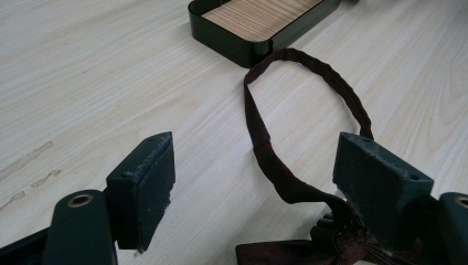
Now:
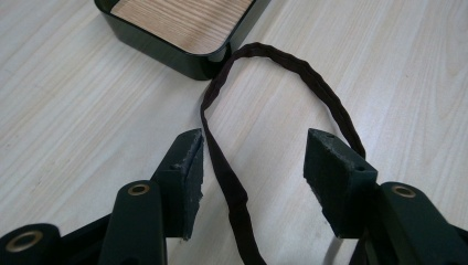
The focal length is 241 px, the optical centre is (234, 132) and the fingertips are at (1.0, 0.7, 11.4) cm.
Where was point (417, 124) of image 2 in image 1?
[422, 124]
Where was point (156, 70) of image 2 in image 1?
[215, 58]
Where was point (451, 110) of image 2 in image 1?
[455, 120]
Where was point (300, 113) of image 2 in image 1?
[320, 100]
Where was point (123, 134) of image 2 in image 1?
[183, 88]
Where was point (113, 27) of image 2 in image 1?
[194, 26]
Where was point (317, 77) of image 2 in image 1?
[336, 76]
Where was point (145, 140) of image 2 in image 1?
[198, 95]
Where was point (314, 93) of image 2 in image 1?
[332, 88]
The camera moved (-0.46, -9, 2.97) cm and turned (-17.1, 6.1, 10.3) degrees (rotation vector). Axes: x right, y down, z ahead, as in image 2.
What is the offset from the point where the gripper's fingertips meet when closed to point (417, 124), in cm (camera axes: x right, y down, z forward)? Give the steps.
Same point in image 1: (422, 124)
Lens distortion: small
Corrected for the turn = (422, 124) rotated by (17.1, -6.1, -10.3) degrees = (385, 21)
Disparity in y = 21 - 124 = -103 px
Pixels from centre = 21 - 132 = -111 px
Depth = (focal length · move down - pixels from centre · move ahead) / disparity = (241 · (-9) - (-111) · 2.97) / (-103) = (-2169 - (-329.67)) / (-103) = -1839.33 / (-103) = 17.9 cm
Right of the camera ≈ 13.8 cm
Down from the camera ≈ -0.6 cm
Offset = (right, down, depth) - fingertips = (13.8, -0.6, 17.9) - (1.0, 0.7, 11.4) = (12.8, -1.3, 6.5) cm
Would the fingertips close on that exact spot? no
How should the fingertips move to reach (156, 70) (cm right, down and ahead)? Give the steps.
Same point in image 1: (215, 58)
Lens distortion: small
Corrected for the turn = (215, 58) rotated by (17.1, -6.1, -10.3) degrees = (161, -25)
Disparity in y = -25 - 70 = -95 px
Pixels from centre = -25 - 132 = -157 px
Depth = (focal length · move down - pixels from centre · move ahead) / disparity = (241 · (-9) - (-157) · 2.97) / (-95) = (-2169 - (-466.29)) / (-95) = -1702.71 / (-95) = 17.9 cm
Right of the camera = (x - centre x) · depth / focal length = (156 - 234) · 17.9 / 241 = -5.8 cm
Down from the camera = (y - centre y) · depth / focal length = (70 - 132) · 17.9 / 241 = -4.6 cm
Offset = (right, down, depth) - fingertips = (-5.8, -4.6, 17.9) - (1.0, 0.7, 11.4) = (-6.8, -5.3, 6.5) cm
Would the fingertips close on that exact spot? no
